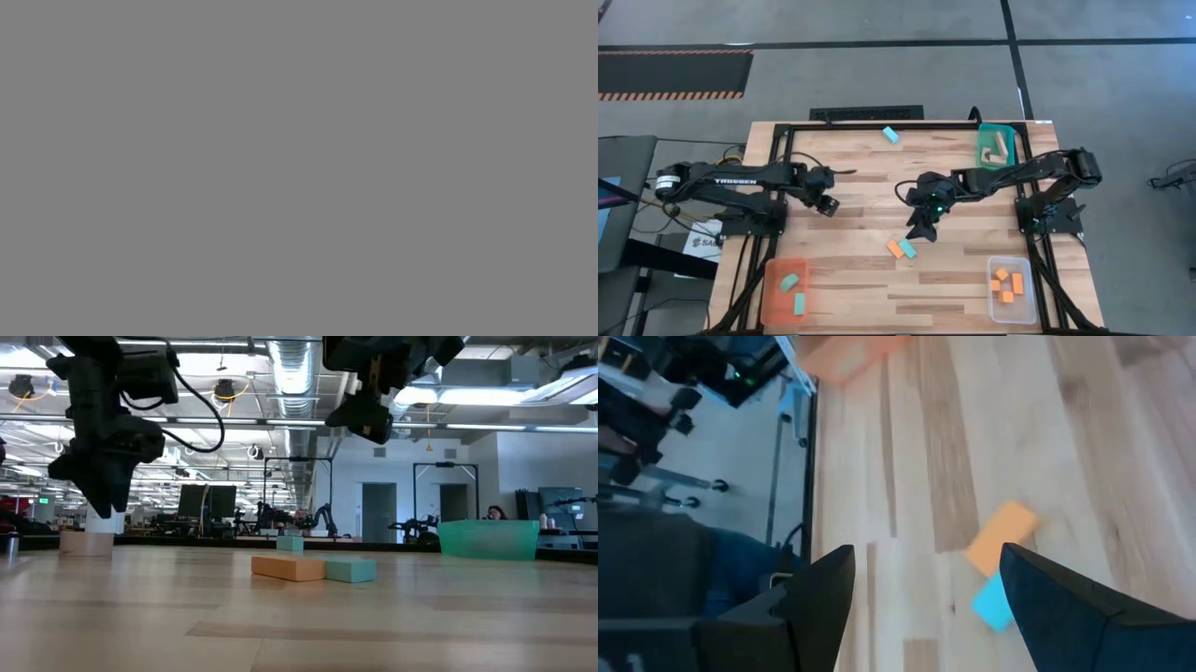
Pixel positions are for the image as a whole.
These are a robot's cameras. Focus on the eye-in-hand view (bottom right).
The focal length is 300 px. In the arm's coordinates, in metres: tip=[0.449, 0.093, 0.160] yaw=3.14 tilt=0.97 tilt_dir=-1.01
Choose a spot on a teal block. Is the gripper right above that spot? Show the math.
Teal block: pixel (994, 602)
Where the gripper would land: (1045, 599)
Offset right in the picture ≈ -0.034 m
Offset up in the picture ≈ -0.002 m
Picture right, in the arm's axes = (cos(yaw), sin(yaw)) = (cos(3.14), sin(3.14)) = (-1.000, 0.002)
Picture up, in the arm's axes = (-sin(yaw), cos(yaw)) = (-0.002, -1.000)
Move = offset right * picture right + offset up * picture up = -0.034 * (-1.000, 0.002) + (-0.002) * (-0.002, -1.000) = (0.034, 0.002) m
Target = tip + move = (0.449, 0.093) + (0.034, 0.002) = (0.483, 0.095) m
Length of the move = sqrt(0.034^2 + 0.002^2) = 0.034 m
Lined up (within 0.02 m)? 0.034 >= 0.02, so no
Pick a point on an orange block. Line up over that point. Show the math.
Orange block: pixel (1001, 536)
Where the gripper would land: (1045, 599)
Offset right in the picture ≈ -0.020 m
Offset up in the picture ≈ 0.048 m
Picture right, in the arm's axes = (cos(yaw), sin(yaw)) = (cos(3.14), sin(3.14)) = (-1.000, 0.002)
Picture up, in the arm's axes = (-sin(yaw), cos(yaw)) = (-0.002, -1.000)
Move = offset right * picture right + offset up * picture up = -0.020 * (-1.000, 0.002) + 0.048 * (-0.002, -1.000) = (0.020, -0.048) m
Target = tip + move = (0.449, 0.093) + (0.020, -0.048) = (0.469, 0.045) m
Length of the move = sqrt(0.020^2 + (-0.048)^2) = 0.052 m
Lined up to begin with (within 0.02 m)? 0.052 >= 0.02, so no
